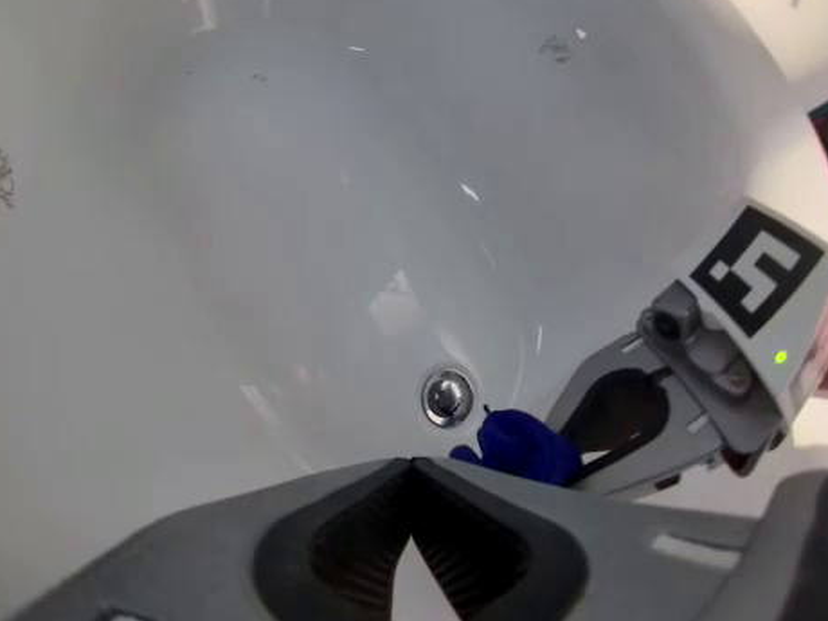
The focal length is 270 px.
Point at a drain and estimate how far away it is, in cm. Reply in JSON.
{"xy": [449, 398], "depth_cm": 31.6}
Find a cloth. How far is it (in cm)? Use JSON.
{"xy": [524, 447], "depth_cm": 13.9}
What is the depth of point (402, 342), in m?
0.308
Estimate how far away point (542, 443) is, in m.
0.132
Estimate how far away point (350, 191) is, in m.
0.312
